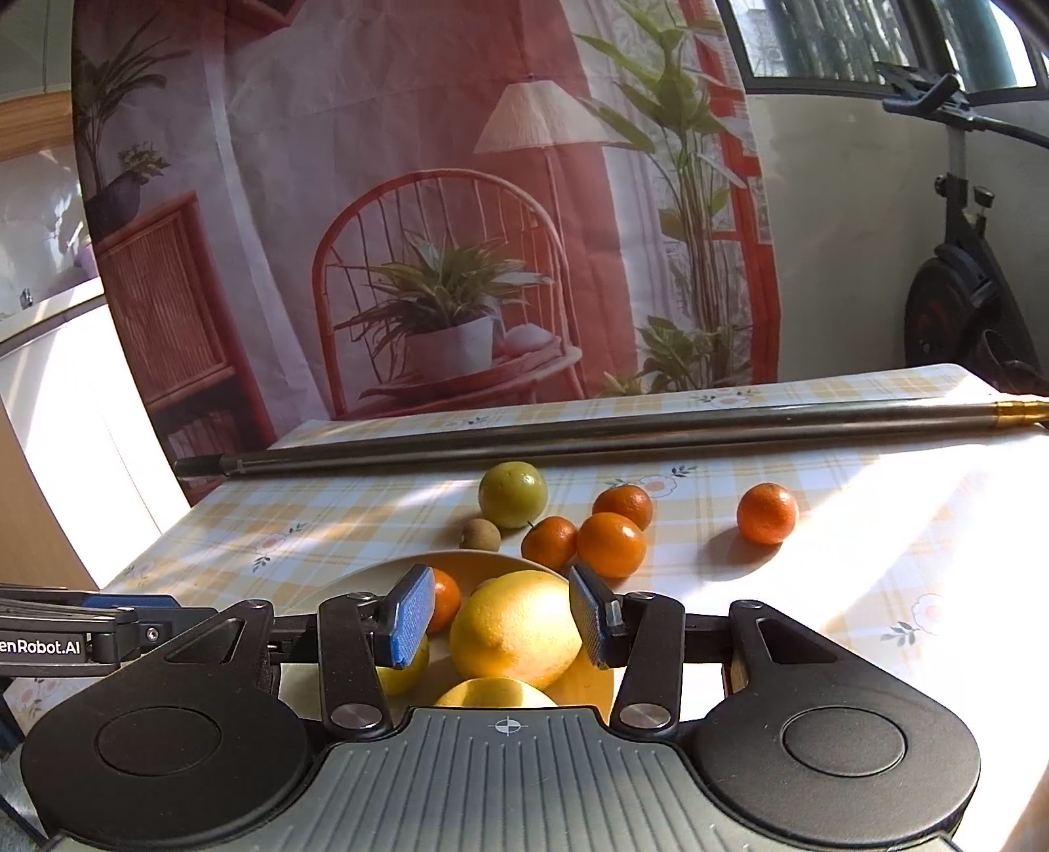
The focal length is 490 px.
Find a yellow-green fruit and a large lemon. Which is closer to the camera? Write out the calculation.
Yellow-green fruit: at (511, 495), depth ≈ 32.2 cm
Large lemon: at (515, 628), depth ≈ 18.7 cm
Compare the depths: 18.7 < 32.2
Answer: large lemon
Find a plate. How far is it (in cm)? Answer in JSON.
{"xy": [584, 684], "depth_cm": 18.8}
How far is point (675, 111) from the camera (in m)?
0.70
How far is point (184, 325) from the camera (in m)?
0.61
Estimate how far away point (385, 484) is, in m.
0.45
